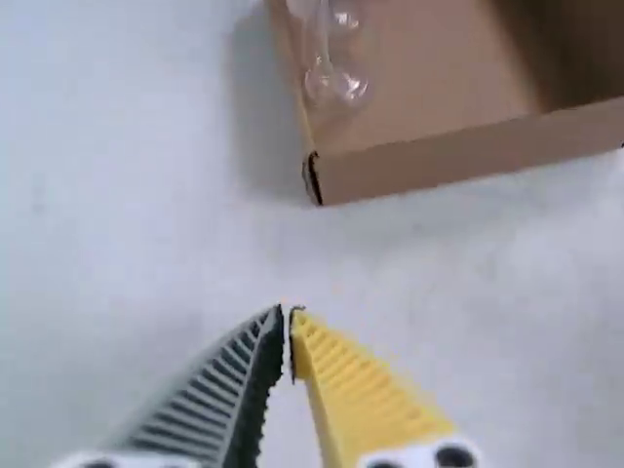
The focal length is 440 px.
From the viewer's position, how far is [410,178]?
7.61 inches

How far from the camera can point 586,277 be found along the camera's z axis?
0.190 meters

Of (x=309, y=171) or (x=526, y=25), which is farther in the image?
(x=526, y=25)

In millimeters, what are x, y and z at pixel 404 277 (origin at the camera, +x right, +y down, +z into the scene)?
(41, 19, 196)

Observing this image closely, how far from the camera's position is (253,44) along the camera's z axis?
0.248 m

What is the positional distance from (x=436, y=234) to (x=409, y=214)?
0.015 meters

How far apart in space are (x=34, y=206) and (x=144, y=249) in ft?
0.211

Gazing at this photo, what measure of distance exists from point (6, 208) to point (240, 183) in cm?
11.9

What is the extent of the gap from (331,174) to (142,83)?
13.4 centimetres

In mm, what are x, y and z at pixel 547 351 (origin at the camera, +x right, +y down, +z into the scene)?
(96, 48, 182)

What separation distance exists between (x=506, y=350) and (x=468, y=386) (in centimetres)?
2.2

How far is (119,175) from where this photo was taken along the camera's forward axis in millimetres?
224

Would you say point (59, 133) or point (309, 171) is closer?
point (309, 171)

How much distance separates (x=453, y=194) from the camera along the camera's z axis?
0.207 m

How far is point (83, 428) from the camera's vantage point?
18.3 cm

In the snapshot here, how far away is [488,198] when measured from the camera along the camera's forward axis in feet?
0.674

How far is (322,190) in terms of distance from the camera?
0.621 ft

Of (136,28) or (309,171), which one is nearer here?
(309,171)

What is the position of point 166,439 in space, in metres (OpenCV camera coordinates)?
(-0.027, 0.037, 0.080)

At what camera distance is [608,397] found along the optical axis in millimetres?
175

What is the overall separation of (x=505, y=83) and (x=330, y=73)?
0.090m
